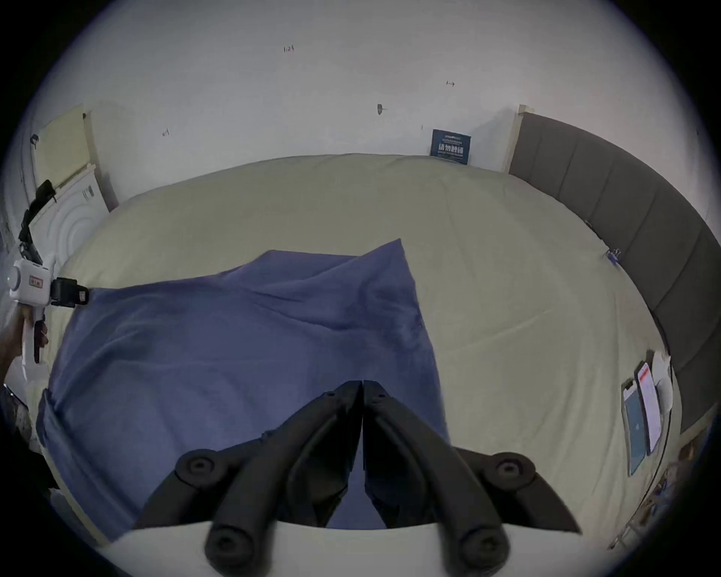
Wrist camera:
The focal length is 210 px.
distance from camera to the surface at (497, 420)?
around 126 millimetres
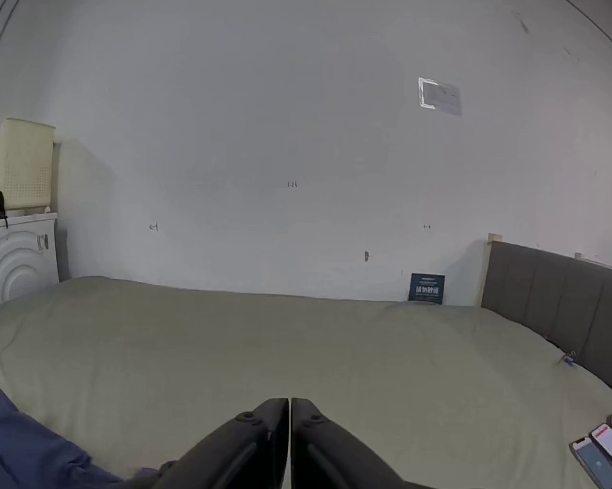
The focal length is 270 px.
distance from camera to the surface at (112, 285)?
around 1012 millimetres
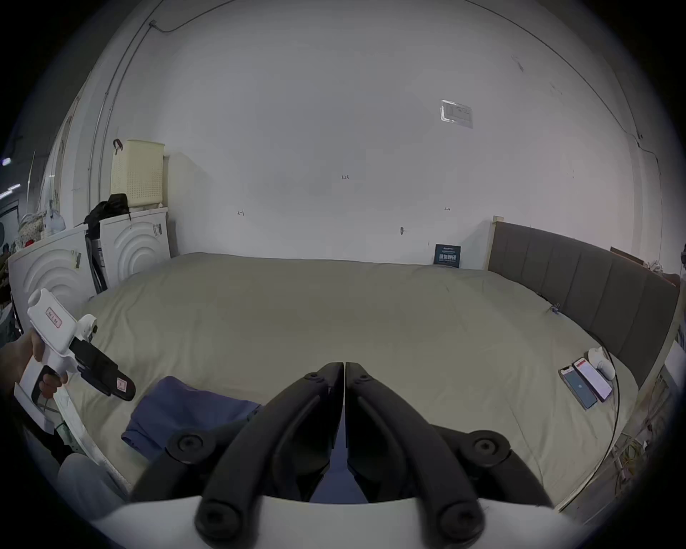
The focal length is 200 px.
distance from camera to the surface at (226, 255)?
around 1150 millimetres
